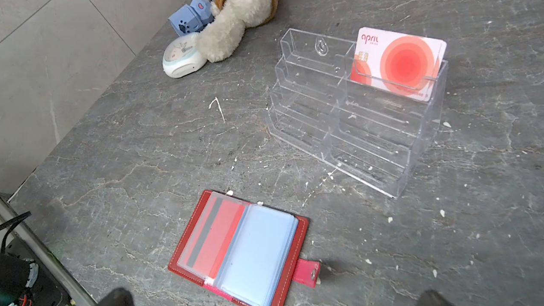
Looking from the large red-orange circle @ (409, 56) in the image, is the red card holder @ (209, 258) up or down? Down.
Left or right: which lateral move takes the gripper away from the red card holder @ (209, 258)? Right.
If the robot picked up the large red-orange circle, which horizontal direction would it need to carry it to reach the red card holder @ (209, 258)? Left.
